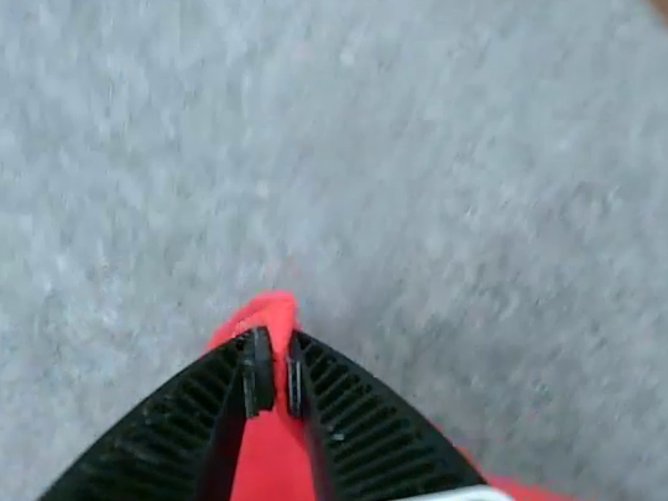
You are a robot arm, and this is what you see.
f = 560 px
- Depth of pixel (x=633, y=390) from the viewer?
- 10.9 inches
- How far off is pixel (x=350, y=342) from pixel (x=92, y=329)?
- 4.6 inches
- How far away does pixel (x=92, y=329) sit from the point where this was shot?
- 9.7 inches
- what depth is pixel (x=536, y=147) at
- 10.9 inches
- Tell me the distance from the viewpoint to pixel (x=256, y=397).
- 4.8 inches
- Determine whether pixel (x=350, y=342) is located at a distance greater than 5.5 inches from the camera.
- yes
